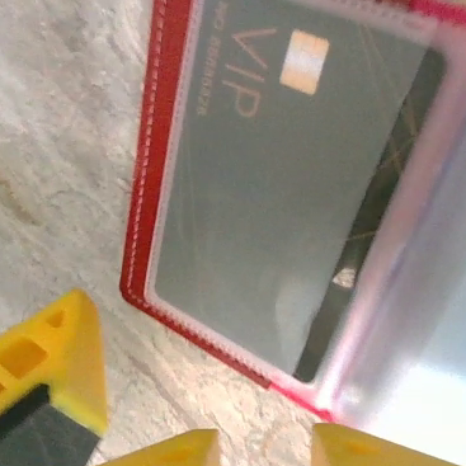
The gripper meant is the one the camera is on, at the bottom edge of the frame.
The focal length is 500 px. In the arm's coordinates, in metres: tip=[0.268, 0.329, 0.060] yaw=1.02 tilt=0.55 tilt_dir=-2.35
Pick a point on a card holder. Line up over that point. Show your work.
Card holder: at (153, 122)
Spot straight below the gripper: (351, 352)
Gap right in the picture ≈ -0.059 m
Gap up in the picture ≈ 0.056 m
Picture right, in the arm's axes = (cos(yaw), sin(yaw)) = (cos(1.02), sin(1.02)) = (0.523, 0.852)
Picture up, in the arm's axes = (-sin(yaw), cos(yaw)) = (-0.852, 0.523)
Move = gap right · picture right + gap up · picture up = -0.059 · (0.523, 0.852) + 0.056 · (-0.852, 0.523) = (-0.079, -0.021) m
Goal = tip + move = (0.268, 0.329) + (-0.079, -0.021) = (0.189, 0.308) m
Length of the move = √((-0.079)² + (-0.021)²) = 0.082 m
Lined up to begin with (within 0.02 m)? 0.082 ≥ 0.02, so no
